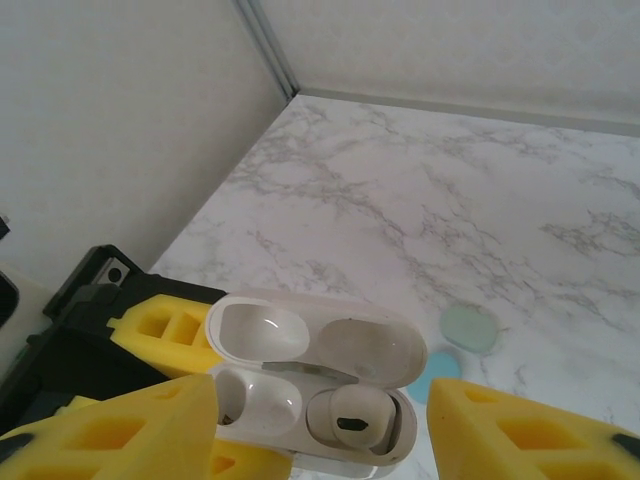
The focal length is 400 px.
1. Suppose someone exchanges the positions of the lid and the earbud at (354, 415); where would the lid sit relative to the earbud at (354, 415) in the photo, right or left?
right
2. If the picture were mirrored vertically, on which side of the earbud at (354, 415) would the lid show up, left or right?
left
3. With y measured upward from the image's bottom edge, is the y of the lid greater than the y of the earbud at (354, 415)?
yes
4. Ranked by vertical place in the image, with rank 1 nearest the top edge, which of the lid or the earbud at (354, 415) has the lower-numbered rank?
the lid
